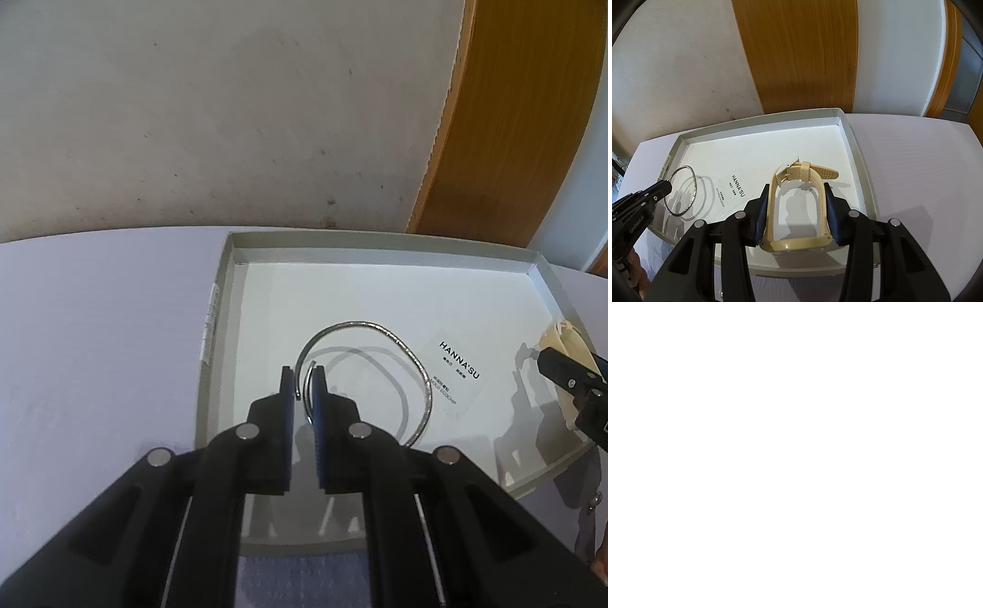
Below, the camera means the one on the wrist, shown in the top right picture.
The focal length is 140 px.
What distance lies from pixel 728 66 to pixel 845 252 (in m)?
0.30

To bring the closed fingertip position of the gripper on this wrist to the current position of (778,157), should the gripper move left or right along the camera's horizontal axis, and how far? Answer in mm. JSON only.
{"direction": "left", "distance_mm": 26}

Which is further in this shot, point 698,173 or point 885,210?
point 698,173

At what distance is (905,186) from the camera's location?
0.13 m

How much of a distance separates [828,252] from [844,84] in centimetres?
22.4

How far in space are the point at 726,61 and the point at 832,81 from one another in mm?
178

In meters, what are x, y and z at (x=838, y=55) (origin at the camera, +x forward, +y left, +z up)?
(0.163, -0.057, 0.135)

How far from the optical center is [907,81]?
18.3 cm

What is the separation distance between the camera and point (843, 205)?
83 mm

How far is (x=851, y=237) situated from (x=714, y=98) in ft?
1.00

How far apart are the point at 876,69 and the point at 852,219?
0.751 ft

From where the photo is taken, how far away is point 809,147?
0.609ft

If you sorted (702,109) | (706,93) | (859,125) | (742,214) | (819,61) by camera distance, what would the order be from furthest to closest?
1. (702,109)
2. (706,93)
3. (859,125)
4. (819,61)
5. (742,214)

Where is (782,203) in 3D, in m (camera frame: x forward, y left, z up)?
(0.143, 0.016, -0.055)

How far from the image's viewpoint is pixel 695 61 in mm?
169

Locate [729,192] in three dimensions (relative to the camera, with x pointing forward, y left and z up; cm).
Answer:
(15.7, 8.4, -5.0)

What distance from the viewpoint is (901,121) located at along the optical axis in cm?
19.9

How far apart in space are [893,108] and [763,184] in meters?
0.28

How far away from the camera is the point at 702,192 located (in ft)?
0.52

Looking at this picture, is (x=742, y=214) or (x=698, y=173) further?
(x=698, y=173)

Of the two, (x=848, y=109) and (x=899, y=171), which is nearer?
(x=899, y=171)

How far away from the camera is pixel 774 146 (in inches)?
7.64

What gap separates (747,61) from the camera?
0.569 feet

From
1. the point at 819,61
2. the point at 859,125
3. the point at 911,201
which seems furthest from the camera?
the point at 859,125

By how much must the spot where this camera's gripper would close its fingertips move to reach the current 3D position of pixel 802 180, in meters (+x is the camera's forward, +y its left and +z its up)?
(-0.002, -0.003, 0.011)

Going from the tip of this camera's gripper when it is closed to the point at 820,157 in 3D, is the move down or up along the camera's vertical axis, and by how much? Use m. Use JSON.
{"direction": "up", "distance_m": 0.030}

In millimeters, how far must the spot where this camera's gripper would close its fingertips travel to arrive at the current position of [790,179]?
14
